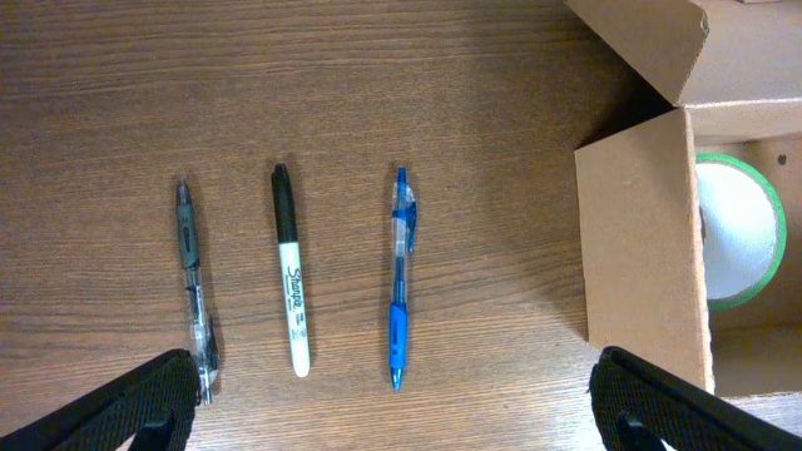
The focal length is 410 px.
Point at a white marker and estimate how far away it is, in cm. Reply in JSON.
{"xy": [282, 189], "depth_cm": 26.0}
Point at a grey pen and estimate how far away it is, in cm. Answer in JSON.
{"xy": [202, 331], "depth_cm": 26.0}
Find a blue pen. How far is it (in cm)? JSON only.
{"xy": [405, 208], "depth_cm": 26.5}
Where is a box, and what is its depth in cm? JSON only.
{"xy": [714, 49], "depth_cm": 18.1}
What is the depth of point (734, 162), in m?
0.241
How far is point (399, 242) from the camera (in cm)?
26.7
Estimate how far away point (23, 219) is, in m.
0.261
